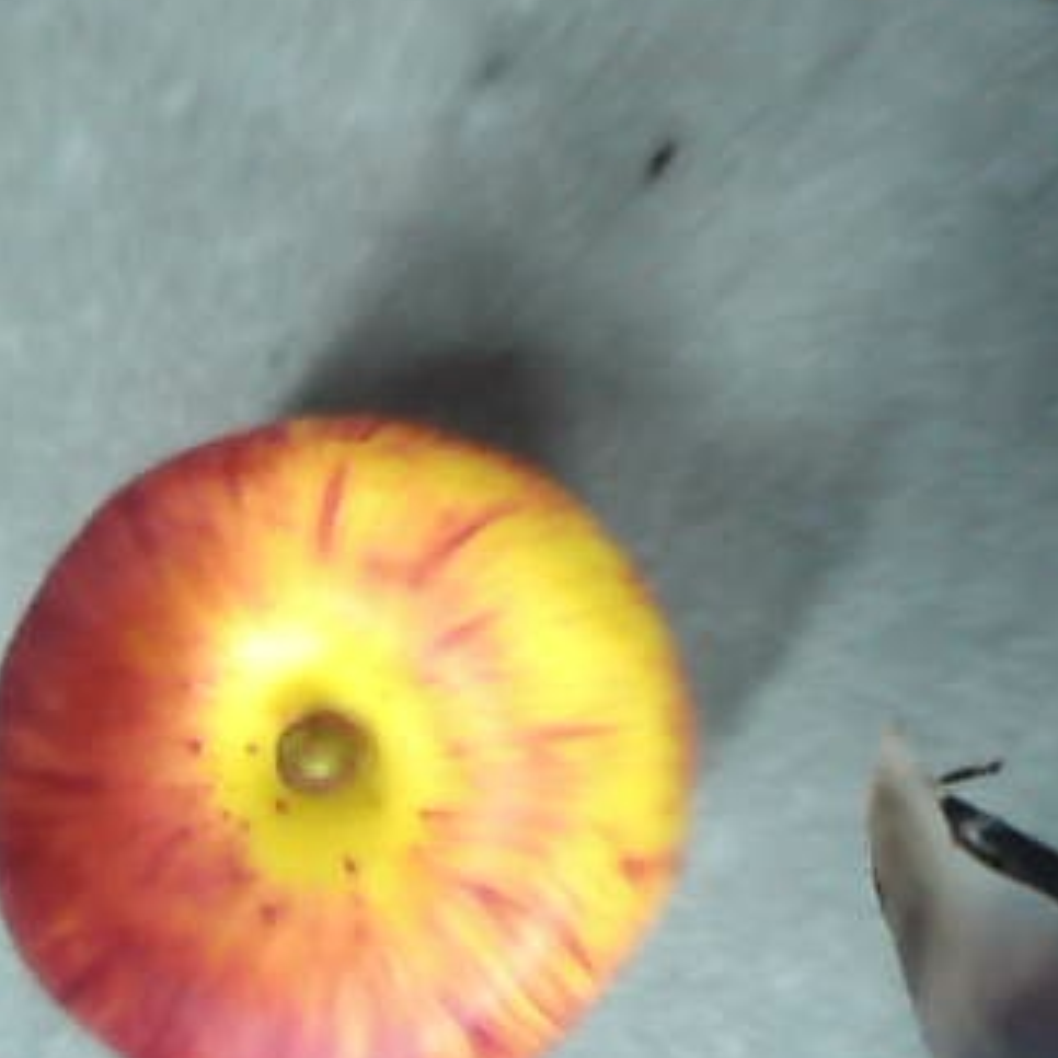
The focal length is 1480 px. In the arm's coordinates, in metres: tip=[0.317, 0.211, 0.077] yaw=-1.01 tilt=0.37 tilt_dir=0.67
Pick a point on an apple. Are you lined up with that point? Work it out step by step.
Apple: at (333, 763)
Spot straight below the gripper: (379, 807)
Error right in the picture ≈ -0.005 m
Error up in the picture ≈ 0.003 m
Picture right, in the arm's axes = (cos(yaw), sin(yaw)) = (cos(-1.01), sin(-1.01)) = (0.532, -0.847)
Picture up, in the arm's axes = (-sin(yaw), cos(yaw)) = (0.847, 0.532)
Move = error right × picture right + error up × picture up = -0.005 × (0.532, -0.847) + 0.003 × (0.847, 0.532) = (0.000, 0.006) m
Goal = tip + move = (0.317, 0.211) + (0.000, 0.006) = (0.317, 0.217) m
Length of the move = √(0.000² + 0.006²) = 0.006 m
Lined up (within 0.02 m)? 0.006 < 0.02, so yes
